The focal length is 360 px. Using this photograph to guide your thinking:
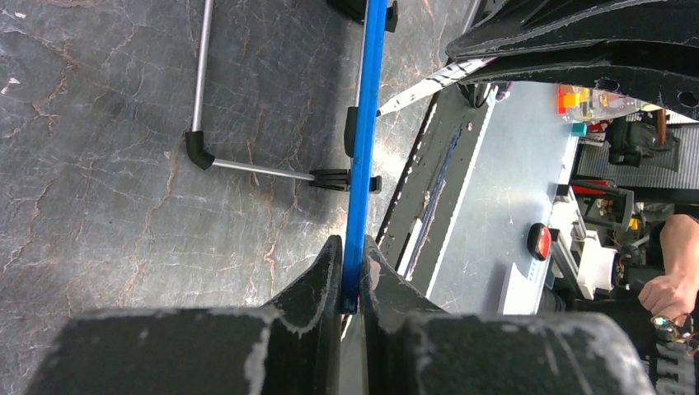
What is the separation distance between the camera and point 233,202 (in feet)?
0.83

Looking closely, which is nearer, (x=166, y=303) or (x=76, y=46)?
(x=76, y=46)

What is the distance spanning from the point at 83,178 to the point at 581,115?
0.94 m

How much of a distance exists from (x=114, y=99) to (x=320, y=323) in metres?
0.20

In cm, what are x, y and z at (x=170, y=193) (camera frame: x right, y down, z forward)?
(-11.6, -0.3, 22.2)

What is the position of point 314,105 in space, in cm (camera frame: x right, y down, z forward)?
(-3.4, -7.8, 29.8)

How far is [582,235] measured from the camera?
0.93m

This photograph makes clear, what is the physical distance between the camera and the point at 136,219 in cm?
21.0

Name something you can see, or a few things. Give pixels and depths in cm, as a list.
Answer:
- thin metal leg (248, 169): 25.6 cm
- marbled grey desk (99, 206): 19.6 cm

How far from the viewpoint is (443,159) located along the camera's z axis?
0.45m

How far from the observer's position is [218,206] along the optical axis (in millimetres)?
245

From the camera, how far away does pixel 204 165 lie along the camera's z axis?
0.766 feet

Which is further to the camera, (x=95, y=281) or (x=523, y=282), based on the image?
(x=523, y=282)

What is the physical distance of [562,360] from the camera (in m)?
0.03

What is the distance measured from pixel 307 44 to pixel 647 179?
14.970 ft

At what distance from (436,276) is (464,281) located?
0.266 ft

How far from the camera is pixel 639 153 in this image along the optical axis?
3593 mm

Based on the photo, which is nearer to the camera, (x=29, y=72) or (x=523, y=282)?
(x=29, y=72)
